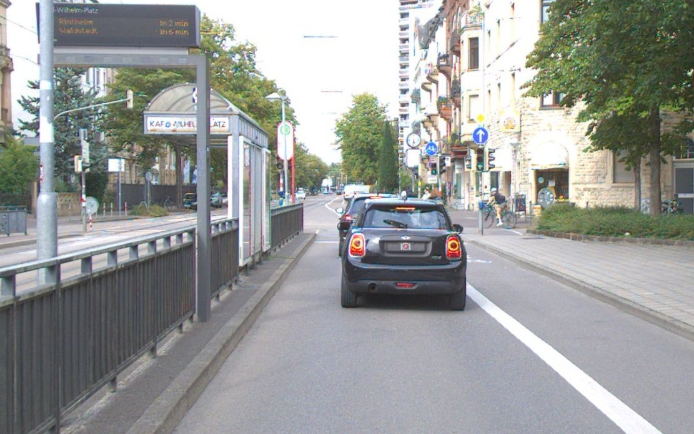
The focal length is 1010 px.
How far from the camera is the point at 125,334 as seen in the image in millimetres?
7320

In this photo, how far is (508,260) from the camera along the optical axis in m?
23.6

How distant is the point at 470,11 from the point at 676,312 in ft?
195

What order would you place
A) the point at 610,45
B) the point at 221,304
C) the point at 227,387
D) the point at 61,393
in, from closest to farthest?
1. the point at 61,393
2. the point at 227,387
3. the point at 221,304
4. the point at 610,45

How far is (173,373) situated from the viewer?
25.5 feet

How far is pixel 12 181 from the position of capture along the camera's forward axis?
2200 inches

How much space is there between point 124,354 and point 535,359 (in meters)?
4.04

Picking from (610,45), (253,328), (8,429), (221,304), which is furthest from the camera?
(610,45)

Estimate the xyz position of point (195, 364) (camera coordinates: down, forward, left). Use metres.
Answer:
(1.13, 8.22, 1.21)

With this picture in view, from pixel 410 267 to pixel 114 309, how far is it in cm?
630

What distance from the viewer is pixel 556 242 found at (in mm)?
27616

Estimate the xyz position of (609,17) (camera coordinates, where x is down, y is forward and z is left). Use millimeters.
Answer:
(-4862, 25306, -6713)

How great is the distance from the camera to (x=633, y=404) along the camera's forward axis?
24.7 ft

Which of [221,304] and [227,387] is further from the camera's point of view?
[221,304]

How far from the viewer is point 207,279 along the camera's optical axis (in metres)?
10.8

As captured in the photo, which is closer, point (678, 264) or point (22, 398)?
point (22, 398)

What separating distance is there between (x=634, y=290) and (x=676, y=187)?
3190 cm

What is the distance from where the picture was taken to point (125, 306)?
728 cm

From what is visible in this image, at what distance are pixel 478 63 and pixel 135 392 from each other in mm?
57698

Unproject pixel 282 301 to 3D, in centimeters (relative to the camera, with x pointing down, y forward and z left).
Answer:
(111, 1413, 88)

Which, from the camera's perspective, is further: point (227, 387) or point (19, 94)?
point (19, 94)

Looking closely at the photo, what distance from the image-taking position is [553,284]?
1759 cm

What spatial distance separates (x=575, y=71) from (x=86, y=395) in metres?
24.8
